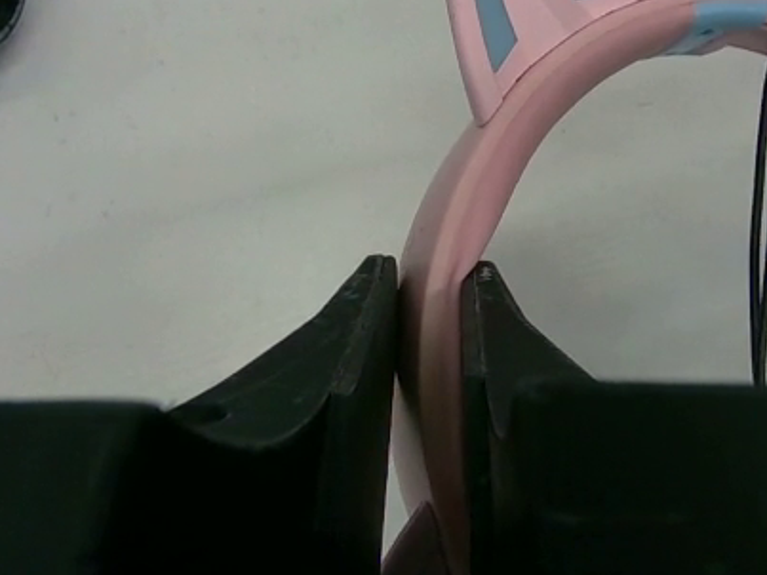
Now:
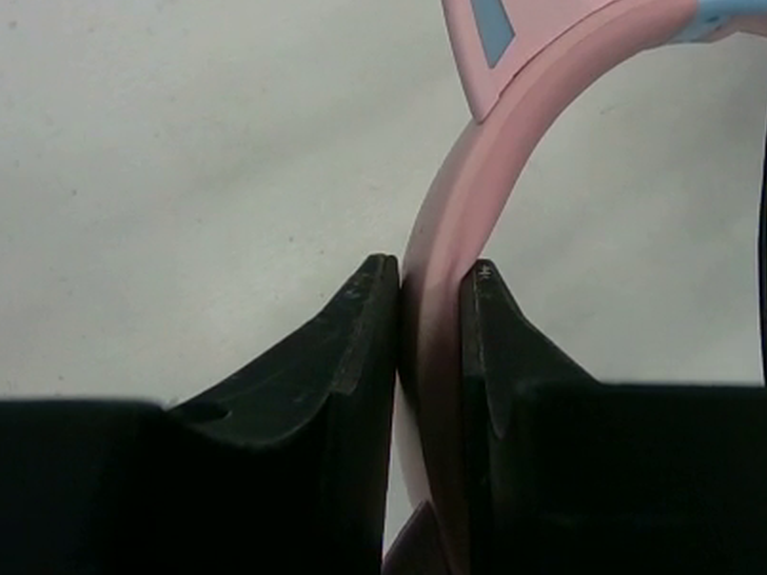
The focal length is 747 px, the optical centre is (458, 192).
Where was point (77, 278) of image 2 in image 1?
[145, 129]
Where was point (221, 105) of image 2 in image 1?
[299, 24]
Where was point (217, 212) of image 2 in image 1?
[274, 105]
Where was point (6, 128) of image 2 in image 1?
[122, 3]
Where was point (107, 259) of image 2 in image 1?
[174, 120]
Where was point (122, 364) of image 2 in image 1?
[163, 205]
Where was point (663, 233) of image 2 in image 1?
[677, 221]
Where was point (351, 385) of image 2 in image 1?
on the gripper
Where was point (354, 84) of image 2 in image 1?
[417, 32]
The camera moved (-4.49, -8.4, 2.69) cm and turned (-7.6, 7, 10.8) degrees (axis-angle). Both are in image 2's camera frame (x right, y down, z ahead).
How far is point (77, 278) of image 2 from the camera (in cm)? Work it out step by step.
Match in image 1: (145, 129)
Lens distortion: small
With the camera's turn undone = (145, 129) rotated by (7.6, -7, -10.8) degrees = (9, 95)
Shift in y = 95 − 278 = -183 px
Pixels from centre = 95 − 192 = -97 px
Depth = (focal length × move down − pixels from centre × move ahead) / shift = (747 × (-8.4) − (-97) × 2.69) / (-183) = (-6274.8 − (-260.93)) / (-183) = -6013.87 / (-183) = 32.9 cm
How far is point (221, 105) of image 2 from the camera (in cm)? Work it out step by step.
Match in image 1: (299, 24)
Lens distortion: small
With the camera's turn undone = (299, 24) rotated by (7.6, -7, -10.8) degrees = (152, -47)
Shift in y = -47 − 105 = -152 px
Pixels from centre = -47 − 192 = -239 px
Depth = (focal length × move down − pixels from centre × move ahead) / shift = (747 × (-8.4) − (-239) × 2.69) / (-152) = (-6274.8 − (-642.91)) / (-152) = -5631.89 / (-152) = 37.1 cm
